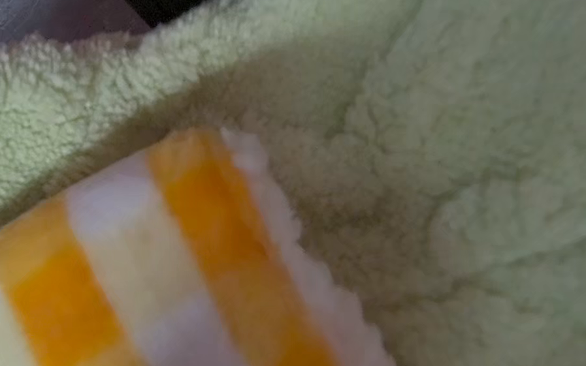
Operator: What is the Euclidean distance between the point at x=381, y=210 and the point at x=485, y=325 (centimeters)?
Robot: 3cm
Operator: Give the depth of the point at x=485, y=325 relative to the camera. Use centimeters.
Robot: 10cm
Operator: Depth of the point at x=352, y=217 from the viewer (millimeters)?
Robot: 112mm
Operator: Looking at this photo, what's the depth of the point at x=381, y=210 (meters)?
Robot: 0.11m
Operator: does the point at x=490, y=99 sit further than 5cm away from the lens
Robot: yes
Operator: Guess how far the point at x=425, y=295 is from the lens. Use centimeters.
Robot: 10cm
